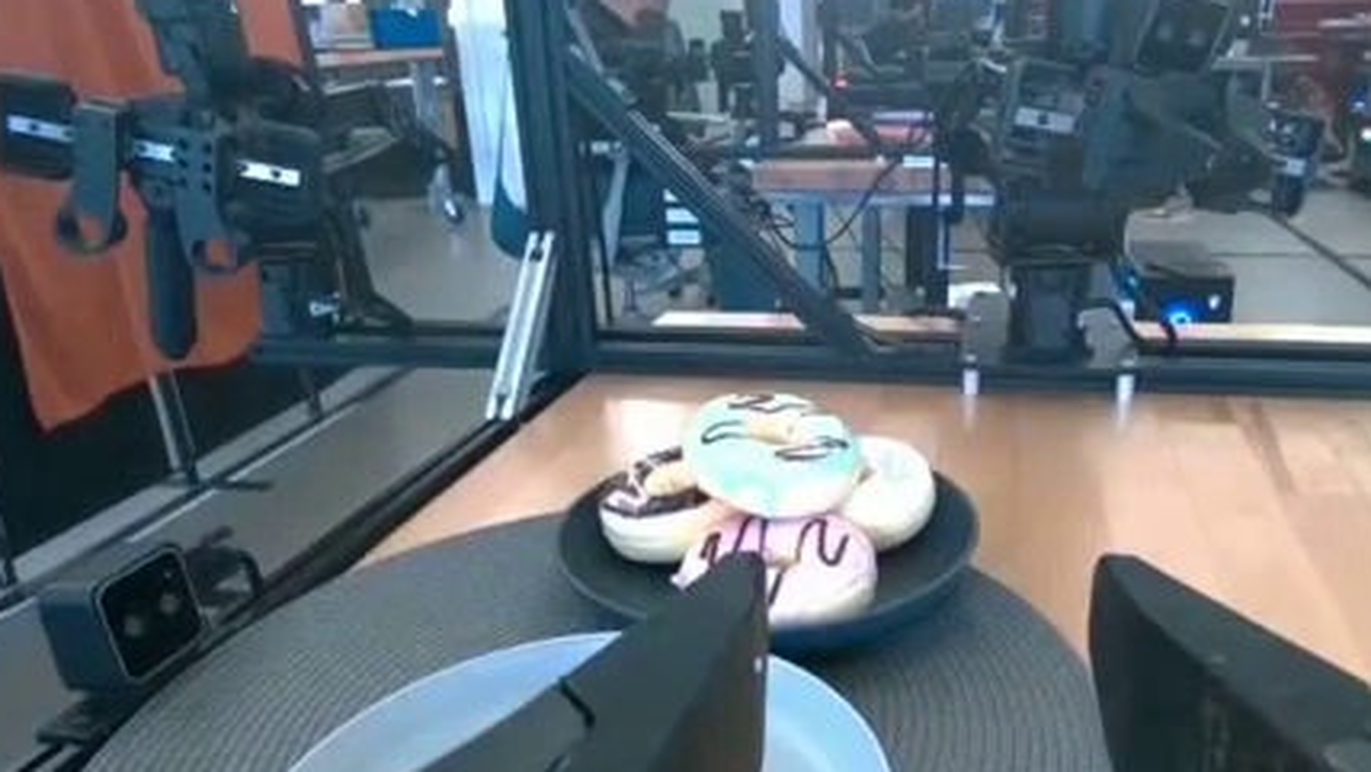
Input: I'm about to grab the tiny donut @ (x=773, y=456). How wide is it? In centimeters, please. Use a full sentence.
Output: Edge to edge, the tiny donut @ (x=773, y=456) spans 8.0 centimetres.
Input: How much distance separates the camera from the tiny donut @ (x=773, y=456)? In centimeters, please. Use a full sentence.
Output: The tiny donut @ (x=773, y=456) lies at roughly 46.6 centimetres from the camera.
